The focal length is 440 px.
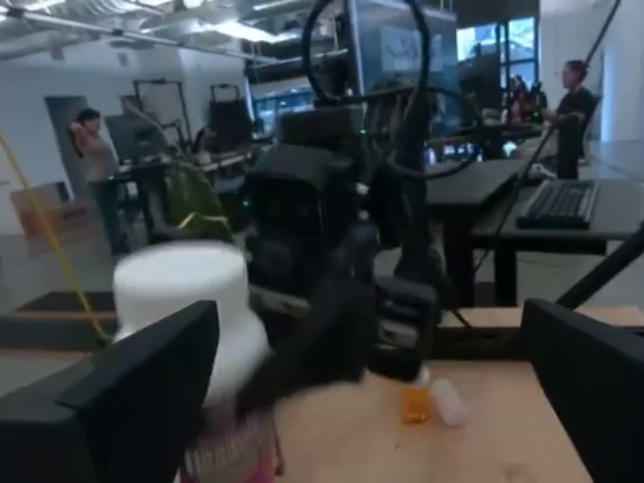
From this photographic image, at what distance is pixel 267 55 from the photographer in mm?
5241

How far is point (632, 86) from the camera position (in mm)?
4420

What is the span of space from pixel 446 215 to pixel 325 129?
2.987ft

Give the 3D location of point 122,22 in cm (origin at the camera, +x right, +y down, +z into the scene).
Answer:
(-238.2, -262.5, 523.5)

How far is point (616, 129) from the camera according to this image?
4523 mm

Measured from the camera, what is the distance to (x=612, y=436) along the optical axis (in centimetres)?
7.6

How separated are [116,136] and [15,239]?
2.27 meters

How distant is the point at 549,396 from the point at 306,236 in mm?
174

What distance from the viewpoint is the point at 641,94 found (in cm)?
443.0

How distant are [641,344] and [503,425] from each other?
53.2 cm

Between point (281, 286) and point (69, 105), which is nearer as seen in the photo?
point (281, 286)

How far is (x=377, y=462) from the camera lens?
510 mm

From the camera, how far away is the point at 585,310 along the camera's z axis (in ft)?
2.47

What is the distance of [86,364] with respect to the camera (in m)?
0.07

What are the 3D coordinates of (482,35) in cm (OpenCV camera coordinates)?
(158.5, -203.5, 424.5)

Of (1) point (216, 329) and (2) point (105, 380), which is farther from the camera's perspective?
(1) point (216, 329)

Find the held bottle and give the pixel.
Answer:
[240,357]

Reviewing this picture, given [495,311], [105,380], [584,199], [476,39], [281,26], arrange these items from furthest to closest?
[281,26]
[476,39]
[584,199]
[495,311]
[105,380]
